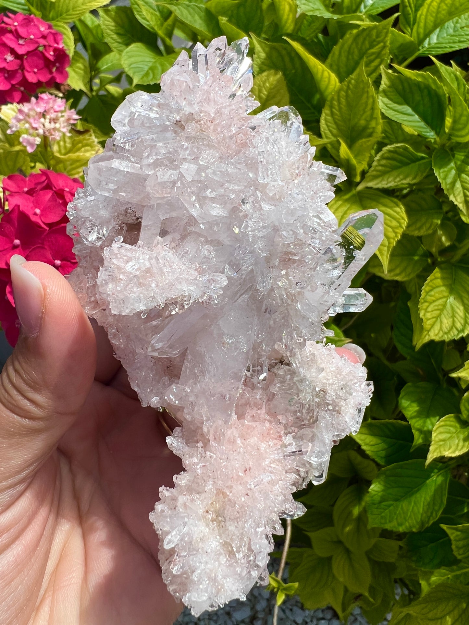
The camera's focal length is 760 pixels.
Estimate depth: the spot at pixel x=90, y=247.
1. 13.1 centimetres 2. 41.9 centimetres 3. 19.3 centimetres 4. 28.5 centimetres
2
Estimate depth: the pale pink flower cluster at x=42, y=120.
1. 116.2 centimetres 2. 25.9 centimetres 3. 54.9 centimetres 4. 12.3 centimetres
3
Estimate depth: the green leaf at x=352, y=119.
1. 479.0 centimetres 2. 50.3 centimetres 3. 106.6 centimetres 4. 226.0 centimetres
2
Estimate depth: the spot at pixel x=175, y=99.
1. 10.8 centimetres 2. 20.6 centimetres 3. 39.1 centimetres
3
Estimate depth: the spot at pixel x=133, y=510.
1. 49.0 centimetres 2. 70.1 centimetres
1
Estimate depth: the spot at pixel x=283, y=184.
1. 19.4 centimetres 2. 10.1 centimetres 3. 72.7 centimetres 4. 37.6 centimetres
4
